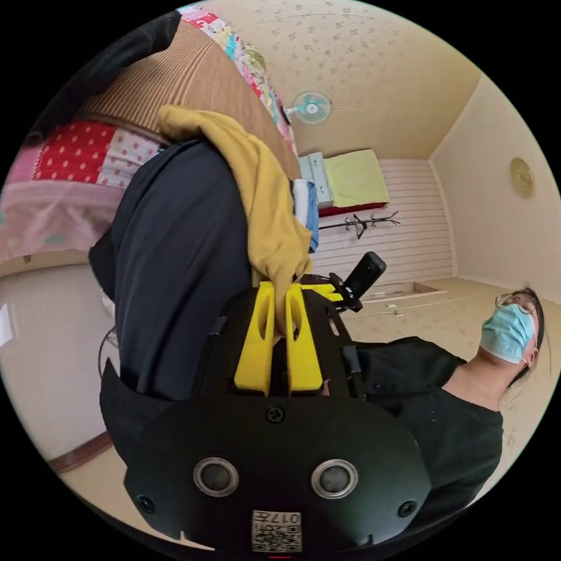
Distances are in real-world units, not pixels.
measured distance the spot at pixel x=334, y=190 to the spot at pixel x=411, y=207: 1.53 meters.
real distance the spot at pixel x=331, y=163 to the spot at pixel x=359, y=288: 2.92 meters.
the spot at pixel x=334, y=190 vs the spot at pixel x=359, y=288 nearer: The spot at pixel x=359, y=288.
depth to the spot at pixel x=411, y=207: 2.30 meters.
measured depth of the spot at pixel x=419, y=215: 2.28 meters.
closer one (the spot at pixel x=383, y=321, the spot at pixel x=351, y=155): The spot at pixel x=383, y=321.
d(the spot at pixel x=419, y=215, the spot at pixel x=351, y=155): 1.65 meters.
